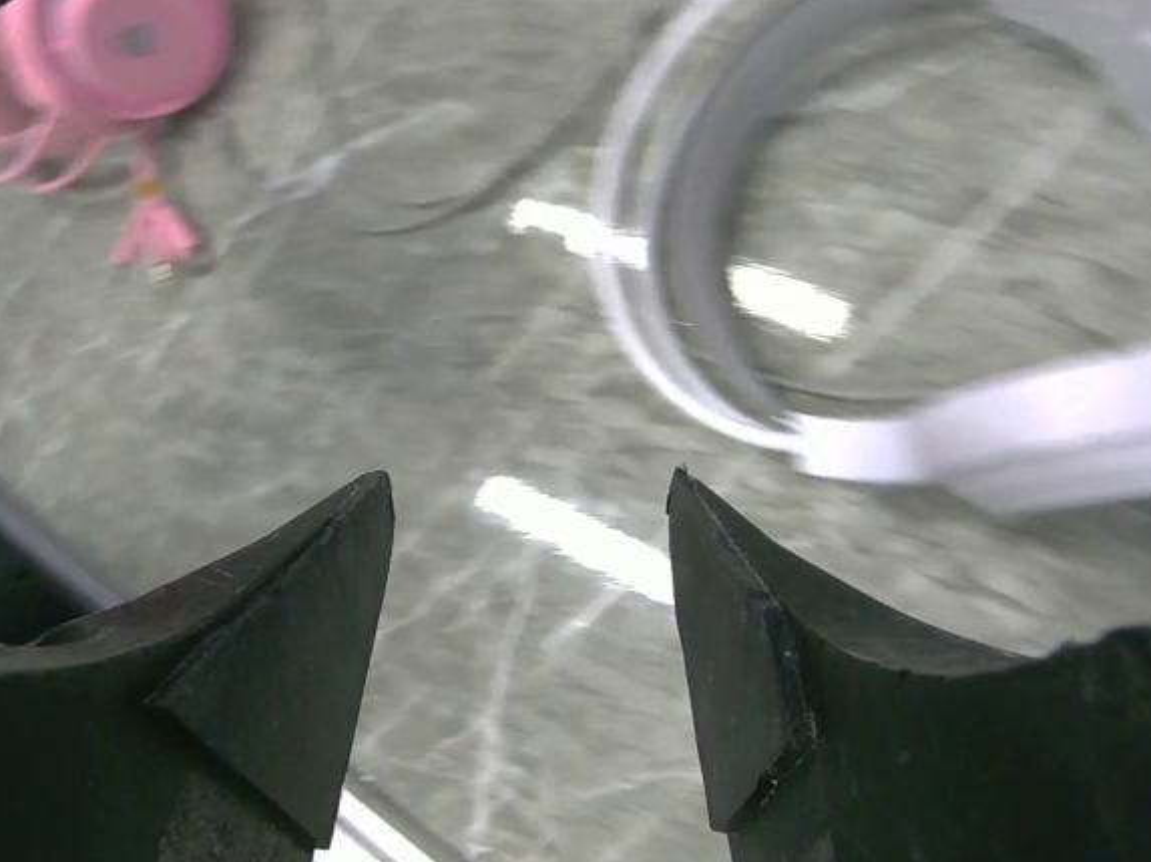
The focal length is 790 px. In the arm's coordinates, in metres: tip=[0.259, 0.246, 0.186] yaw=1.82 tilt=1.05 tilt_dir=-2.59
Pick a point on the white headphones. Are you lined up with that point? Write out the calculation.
White headphones: pixel (1085, 431)
Going straight down, the gripper lands at: (754, 484)
Error right in the picture ≈ 0.098 m
Error up in the picture ≈ 0.013 m
Picture right, in the arm's axes = (cos(yaw), sin(yaw)) = (cos(1.82), sin(1.82)) = (-0.247, 0.969)
Picture up, in the arm's axes = (-sin(yaw), cos(yaw)) = (-0.969, -0.247)
Move = error right × picture right + error up × picture up = 0.098 × (-0.247, 0.969) + 0.013 × (-0.969, -0.247) = (-0.037, 0.092) m
Goal = tip + move = (0.259, 0.246) + (-0.037, 0.092) = (0.222, 0.338) m
Length of the move = √((-0.037)² + 0.092²) = 0.099 m
Lined up (within 0.02 m)? 0.099 ≥ 0.02, so no
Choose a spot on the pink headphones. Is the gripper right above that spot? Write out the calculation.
Pink headphones: pixel (111, 39)
Going straight down, the gripper lands at: (754, 484)
Error right in the picture ≈ -0.292 m
Error up in the picture ≈ 0.219 m
Picture right, in the arm's axes = (cos(yaw), sin(yaw)) = (cos(1.82), sin(1.82)) = (-0.247, 0.969)
Picture up, in the arm's axes = (-sin(yaw), cos(yaw)) = (-0.969, -0.247)
Move = error right × picture right + error up × picture up = -0.292 × (-0.247, 0.969) + 0.219 × (-0.969, -0.247) = (-0.140, -0.337) m
Goal = tip + move = (0.259, 0.246) + (-0.140, -0.337) = (0.119, -0.091) m
Length of the move = √((-0.140)² + (-0.337)²) = 0.365 m
Lined up (within 0.02 m)? 0.365 ≥ 0.02, so no
